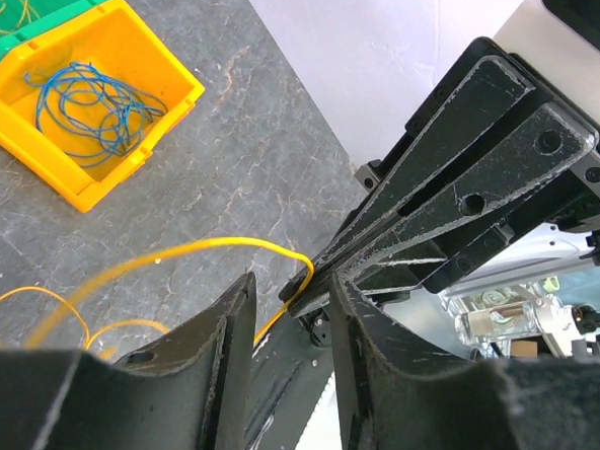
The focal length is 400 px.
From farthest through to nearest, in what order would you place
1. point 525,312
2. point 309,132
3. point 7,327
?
point 525,312
point 309,132
point 7,327

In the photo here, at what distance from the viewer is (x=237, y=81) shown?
607mm

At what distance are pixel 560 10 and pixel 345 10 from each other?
0.612 meters

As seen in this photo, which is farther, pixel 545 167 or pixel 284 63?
pixel 284 63

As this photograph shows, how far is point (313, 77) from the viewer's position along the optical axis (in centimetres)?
75.9

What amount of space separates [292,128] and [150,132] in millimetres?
337

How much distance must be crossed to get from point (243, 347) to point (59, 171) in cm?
29.9

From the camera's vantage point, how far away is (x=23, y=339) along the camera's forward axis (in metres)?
0.309

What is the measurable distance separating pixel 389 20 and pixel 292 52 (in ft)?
0.607

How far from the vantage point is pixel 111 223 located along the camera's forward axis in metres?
0.391

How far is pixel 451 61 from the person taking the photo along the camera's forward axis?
2.175ft

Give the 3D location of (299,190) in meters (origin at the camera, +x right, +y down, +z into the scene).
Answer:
(-0.001, -0.055, 0.627)

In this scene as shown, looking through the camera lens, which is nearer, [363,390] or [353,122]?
[363,390]

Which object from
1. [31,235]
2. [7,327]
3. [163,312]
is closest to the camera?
[7,327]

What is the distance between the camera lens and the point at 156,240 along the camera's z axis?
0.421m

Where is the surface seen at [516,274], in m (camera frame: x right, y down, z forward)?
(0.409, 0.093, 0.748)

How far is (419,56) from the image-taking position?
67.8 centimetres

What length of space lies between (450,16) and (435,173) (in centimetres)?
59.8

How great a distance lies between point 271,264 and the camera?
53.0 centimetres

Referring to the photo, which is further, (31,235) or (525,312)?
(525,312)

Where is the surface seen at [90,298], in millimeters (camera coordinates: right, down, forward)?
(-189, 66, 354)

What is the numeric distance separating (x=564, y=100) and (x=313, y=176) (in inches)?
20.56

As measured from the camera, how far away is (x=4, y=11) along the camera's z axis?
1.234 ft
